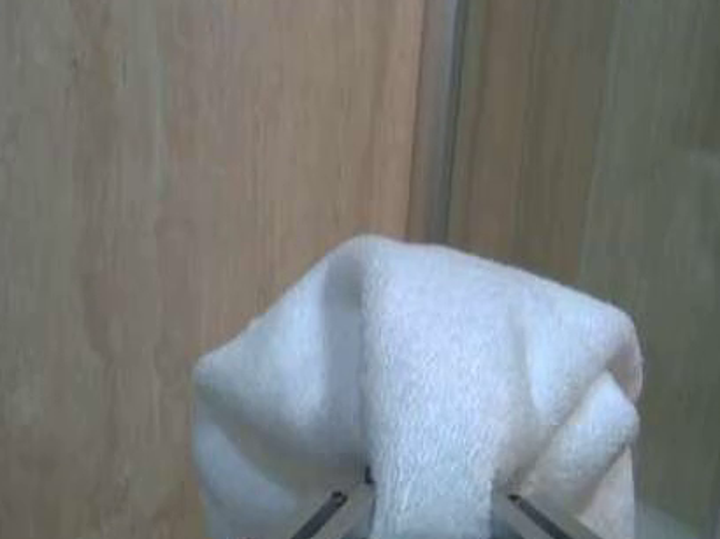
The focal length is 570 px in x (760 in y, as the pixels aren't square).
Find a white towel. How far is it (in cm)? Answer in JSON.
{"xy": [438, 367], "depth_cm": 17.3}
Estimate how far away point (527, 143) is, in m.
0.655
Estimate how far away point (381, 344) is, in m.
0.179
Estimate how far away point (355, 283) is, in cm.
20.4
